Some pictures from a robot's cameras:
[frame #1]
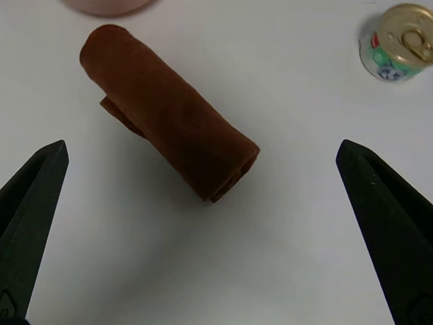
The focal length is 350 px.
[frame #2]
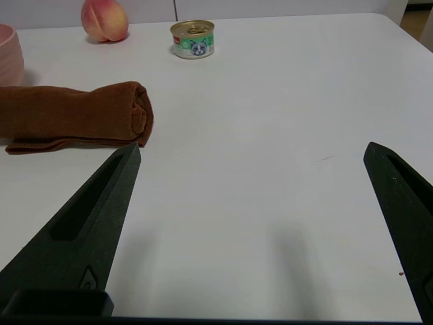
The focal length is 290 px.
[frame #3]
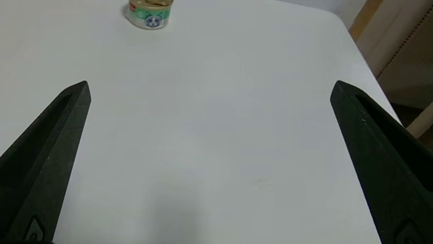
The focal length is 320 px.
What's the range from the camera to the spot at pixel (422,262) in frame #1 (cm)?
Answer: 8.1 cm
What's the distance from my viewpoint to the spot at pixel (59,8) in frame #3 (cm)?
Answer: 43.6 cm
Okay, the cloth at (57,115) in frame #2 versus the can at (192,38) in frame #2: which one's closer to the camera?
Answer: the cloth
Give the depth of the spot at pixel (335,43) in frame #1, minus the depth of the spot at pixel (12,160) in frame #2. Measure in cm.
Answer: 8.6 cm
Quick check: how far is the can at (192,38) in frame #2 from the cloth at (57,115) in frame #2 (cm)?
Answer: 23.4 cm
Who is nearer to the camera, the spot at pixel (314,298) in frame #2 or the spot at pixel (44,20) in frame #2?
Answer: the spot at pixel (314,298) in frame #2
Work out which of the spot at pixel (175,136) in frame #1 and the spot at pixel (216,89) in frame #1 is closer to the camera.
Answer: the spot at pixel (175,136) in frame #1
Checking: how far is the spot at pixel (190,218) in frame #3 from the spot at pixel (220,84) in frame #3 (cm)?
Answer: 18.6 cm
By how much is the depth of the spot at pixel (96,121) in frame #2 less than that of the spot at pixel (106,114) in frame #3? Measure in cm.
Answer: 5.0 cm
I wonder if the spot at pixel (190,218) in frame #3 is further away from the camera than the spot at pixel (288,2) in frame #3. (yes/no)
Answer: no
